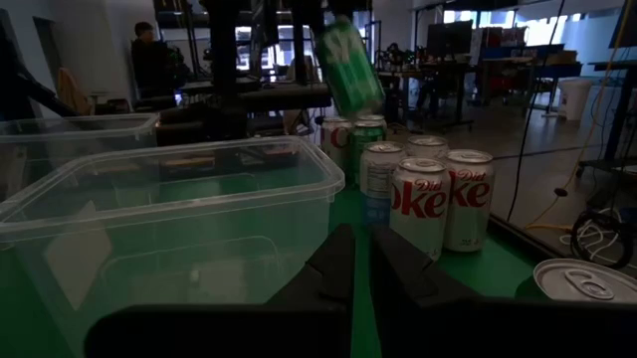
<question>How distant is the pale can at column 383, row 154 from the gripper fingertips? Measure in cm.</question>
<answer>32.2 cm</answer>
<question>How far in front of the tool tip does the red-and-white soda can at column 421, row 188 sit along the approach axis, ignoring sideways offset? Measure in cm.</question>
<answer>22.1 cm</answer>
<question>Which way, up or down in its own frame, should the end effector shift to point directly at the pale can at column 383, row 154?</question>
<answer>Down</answer>
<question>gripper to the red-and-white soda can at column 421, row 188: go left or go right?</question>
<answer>Right</answer>
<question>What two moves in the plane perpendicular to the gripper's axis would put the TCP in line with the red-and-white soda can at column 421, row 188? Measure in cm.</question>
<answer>Right by 9.4 cm, down by 7.3 cm</answer>
